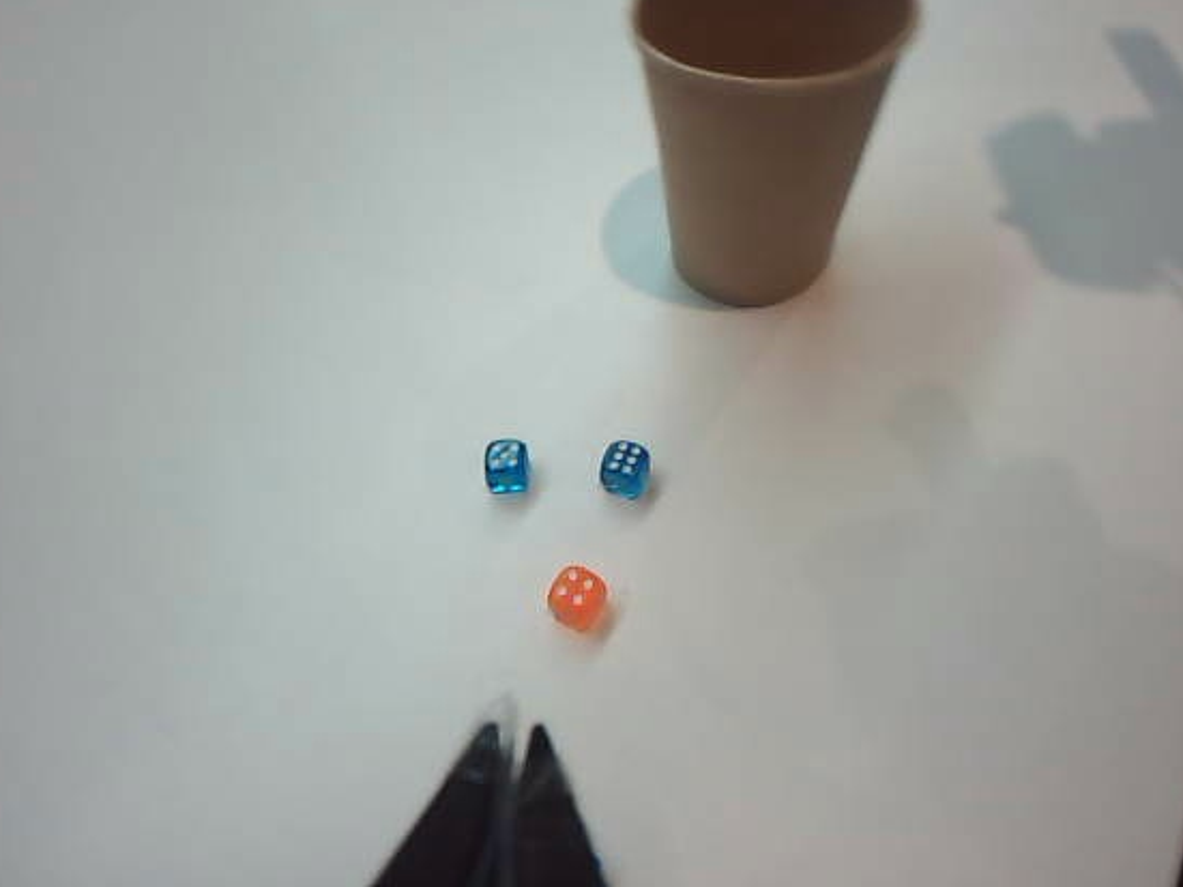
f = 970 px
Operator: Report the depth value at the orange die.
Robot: about 24.7 centimetres
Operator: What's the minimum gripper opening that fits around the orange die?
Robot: about 1.6 centimetres
